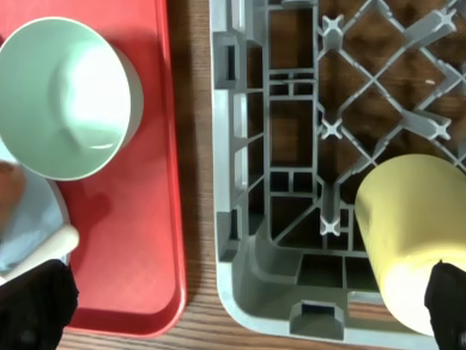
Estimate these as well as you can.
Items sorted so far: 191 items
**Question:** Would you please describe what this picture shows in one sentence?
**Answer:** Seen from above, a red tray holding a pale green cup and a few other items sits beside a grey plastic crate with a yellow cup in it, with dark gripper tips at the lower corners.

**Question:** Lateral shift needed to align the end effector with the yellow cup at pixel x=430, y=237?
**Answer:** Right 0.086 metres

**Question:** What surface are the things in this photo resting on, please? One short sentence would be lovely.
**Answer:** They are resting on a brown surface that looks like wood.

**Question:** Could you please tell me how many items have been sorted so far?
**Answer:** 191 items

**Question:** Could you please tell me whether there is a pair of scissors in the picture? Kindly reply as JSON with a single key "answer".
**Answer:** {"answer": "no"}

